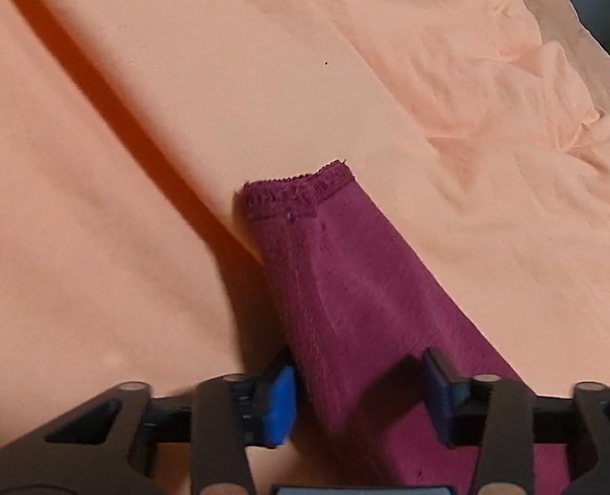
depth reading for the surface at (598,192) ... 0.34 m
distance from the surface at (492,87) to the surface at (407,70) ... 0.09 m
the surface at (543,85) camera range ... 0.38 m
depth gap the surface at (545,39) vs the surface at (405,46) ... 0.61 m
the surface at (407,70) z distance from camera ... 0.28 m
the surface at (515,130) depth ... 0.32 m
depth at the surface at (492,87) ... 0.33 m
